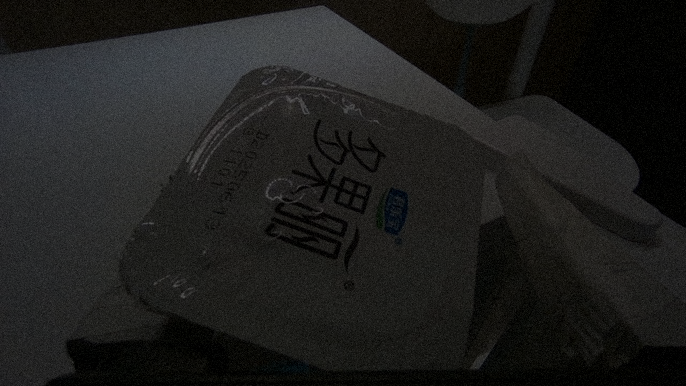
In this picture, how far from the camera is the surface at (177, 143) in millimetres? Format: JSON {"estimate_mm": 205}
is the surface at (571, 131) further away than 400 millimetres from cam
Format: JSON {"estimate": true}
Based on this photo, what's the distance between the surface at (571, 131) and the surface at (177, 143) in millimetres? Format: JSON {"estimate_mm": 609}
